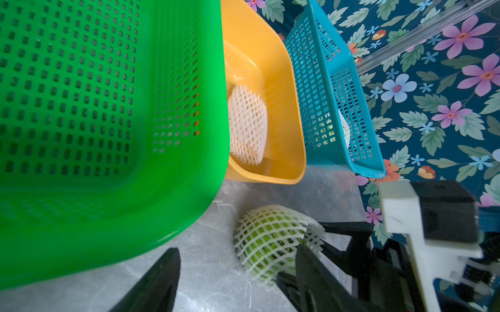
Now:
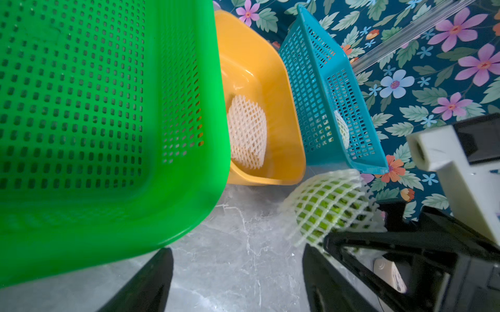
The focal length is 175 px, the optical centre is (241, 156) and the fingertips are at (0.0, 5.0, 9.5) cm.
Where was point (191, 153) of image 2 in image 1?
[185, 143]
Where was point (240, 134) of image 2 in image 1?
[239, 126]
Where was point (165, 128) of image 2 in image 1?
[158, 113]
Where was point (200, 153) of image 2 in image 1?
[196, 146]
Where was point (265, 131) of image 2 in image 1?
[266, 125]
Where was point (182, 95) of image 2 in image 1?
[178, 78]
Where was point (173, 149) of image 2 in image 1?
[165, 137]
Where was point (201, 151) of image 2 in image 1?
[197, 143]
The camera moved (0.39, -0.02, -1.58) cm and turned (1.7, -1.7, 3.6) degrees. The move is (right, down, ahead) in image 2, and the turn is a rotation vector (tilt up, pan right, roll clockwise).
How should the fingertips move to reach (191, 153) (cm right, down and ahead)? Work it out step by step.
Match in image 1: (185, 143)
Lens distortion: small
Without the rotation = (185, 143) rotated by (-1.7, 1.7, -3.6) degrees = (190, 152)
Disparity in x = 190 - 191 = -1 px, too small to triangulate
Estimated depth ≈ 15.0 cm
Right of the camera = (x - centre x) · depth / focal length = (191 - 241) · 15.0 / 175 = -4.3 cm
Down from the camera = (y - centre y) · depth / focal length = (153 - 156) · 15.0 / 175 = -0.3 cm
From the fingertips = (right, down, depth) - fingertips = (-4.3, -0.3, 15.0) - (0.0, 5.0, 9.5) = (-4.3, -5.3, 5.5) cm
Between the fingers? no
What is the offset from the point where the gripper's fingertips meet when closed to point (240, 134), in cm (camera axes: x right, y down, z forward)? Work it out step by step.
Match in image 1: (239, 126)
Lens distortion: small
Without the rotation = (239, 126) rotated by (-1.7, 1.7, -3.6) degrees = (242, 131)
Disparity in y = 131 - 134 = -3 px, too small to triangulate
Estimated depth ≈ 24.5 cm
Right of the camera = (x - centre x) · depth / focal length = (240 - 241) · 24.5 / 175 = -0.1 cm
Down from the camera = (y - centre y) · depth / focal length = (134 - 156) · 24.5 / 175 = -3.1 cm
From the fingertips = (right, down, depth) - fingertips = (-0.1, -3.1, 24.5) - (0.0, 5.0, 9.5) = (-0.1, -8.1, 15.0) cm
Between the fingers? no
